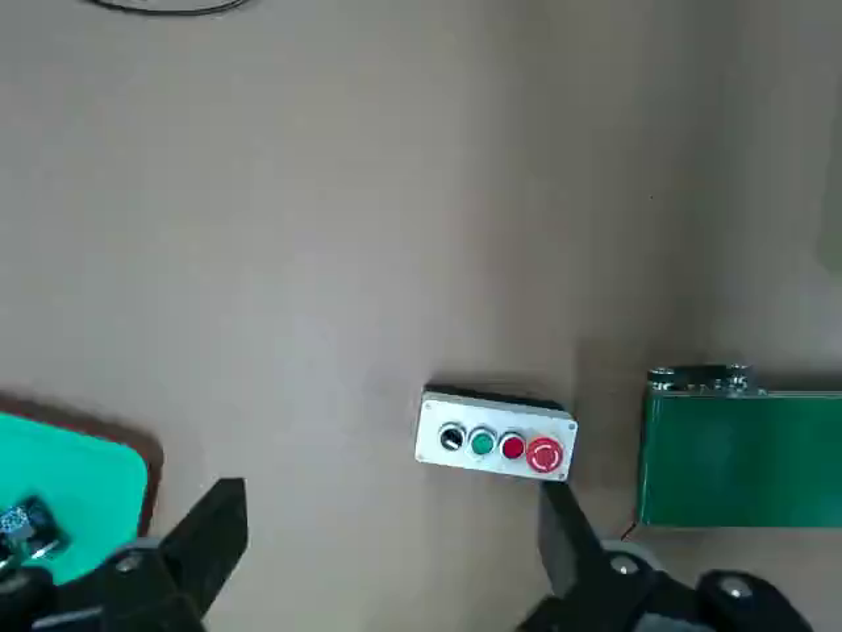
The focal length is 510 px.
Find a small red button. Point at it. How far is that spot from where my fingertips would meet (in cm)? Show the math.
Where the fingertips would meet: pixel (396, 489), depth ~ 15.6 cm
Small red button: pixel (545, 453), depth ~ 53.7 cm
Forward = object depth - fingertip depth = 53.7 - 15.6 = 38.1 cm
Right of the fingertips ~ 13.7 cm
Down from the fingertips ~ 8.7 cm
Straight-line distance = sqrt(forward**2 + right**2 + down**2) = sqrt(38.1**2 + 13.7**2 + 8.7**2) = 41.4 cm
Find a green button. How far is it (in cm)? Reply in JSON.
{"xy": [483, 441], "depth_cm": 54.4}
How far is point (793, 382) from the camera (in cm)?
61.3
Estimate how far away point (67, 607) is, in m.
0.093
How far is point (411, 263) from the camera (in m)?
0.593
